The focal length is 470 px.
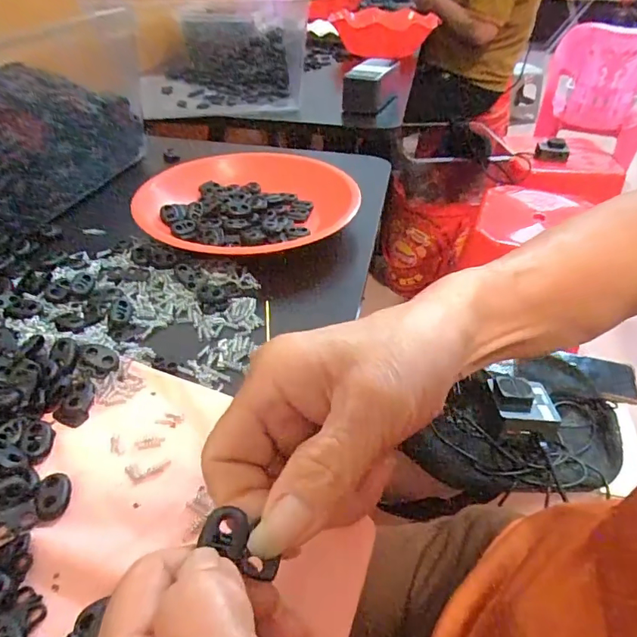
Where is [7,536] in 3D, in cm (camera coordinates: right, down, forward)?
(-13.2, 9.2, 19.8)

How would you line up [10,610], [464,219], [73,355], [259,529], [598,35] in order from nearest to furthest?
[259,529] → [10,610] → [73,355] → [464,219] → [598,35]

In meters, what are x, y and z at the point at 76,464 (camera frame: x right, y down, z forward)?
(-0.120, 0.073, 0.232)

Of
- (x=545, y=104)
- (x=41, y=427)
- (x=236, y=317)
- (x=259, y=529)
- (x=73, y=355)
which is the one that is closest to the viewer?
(x=259, y=529)

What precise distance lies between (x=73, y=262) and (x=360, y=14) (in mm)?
969

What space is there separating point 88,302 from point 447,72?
1.414 m

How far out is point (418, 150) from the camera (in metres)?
1.319

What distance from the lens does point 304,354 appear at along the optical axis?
17.1 centimetres

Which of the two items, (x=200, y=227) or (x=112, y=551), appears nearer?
(x=112, y=551)

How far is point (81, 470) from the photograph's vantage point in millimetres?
230

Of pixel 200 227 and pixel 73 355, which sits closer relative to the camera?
pixel 73 355

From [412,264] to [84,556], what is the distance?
133.8cm

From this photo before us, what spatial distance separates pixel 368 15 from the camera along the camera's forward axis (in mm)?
1040

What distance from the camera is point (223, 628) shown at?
0.112 m

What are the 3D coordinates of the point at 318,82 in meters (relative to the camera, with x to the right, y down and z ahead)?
(-0.001, -0.441, 0.874)

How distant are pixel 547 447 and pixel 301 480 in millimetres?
504

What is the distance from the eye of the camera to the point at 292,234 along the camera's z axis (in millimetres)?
402

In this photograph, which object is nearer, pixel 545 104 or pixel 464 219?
pixel 464 219

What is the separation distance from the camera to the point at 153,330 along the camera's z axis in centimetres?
31.2

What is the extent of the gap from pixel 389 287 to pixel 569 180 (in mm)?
579

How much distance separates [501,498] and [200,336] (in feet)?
1.359

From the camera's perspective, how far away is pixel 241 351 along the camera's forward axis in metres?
0.294

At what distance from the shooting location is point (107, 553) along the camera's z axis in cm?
20.1
